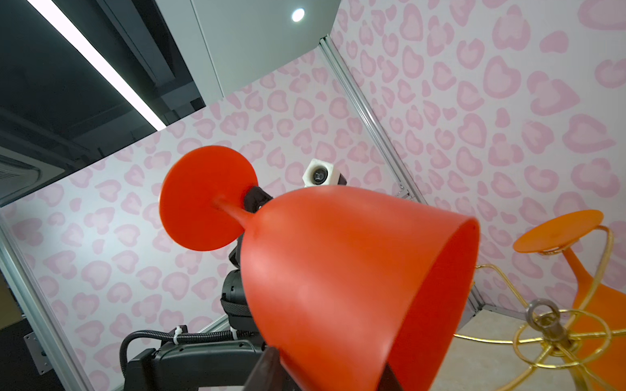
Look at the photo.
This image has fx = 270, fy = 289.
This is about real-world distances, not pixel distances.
**Question:** Please determine how far apart the spot at (458,36) and the spot at (31,136) are.
**Answer:** 317.2 cm

**Question:** What's the as-the-crow-flies distance from the spot at (109,9) to the spot at (103,218)?
**Answer:** 210.5 cm

**Question:** Is it the case that the spot at (109,9) lies farther from the camera than the spot at (458,36)? (Y/N)
**Answer:** Y

**Question:** Estimate the distance between the camera and the spot at (31,136).
**Answer:** 232.1 cm

**Question:** If you measured straight from the spot at (144,238) to the spot at (292,82) with a ruler, what would you get?
**Answer:** 62.9 cm

**Question:** In this picture, how far from the camera is the spot at (103,218)?
**Answer:** 76.1 cm

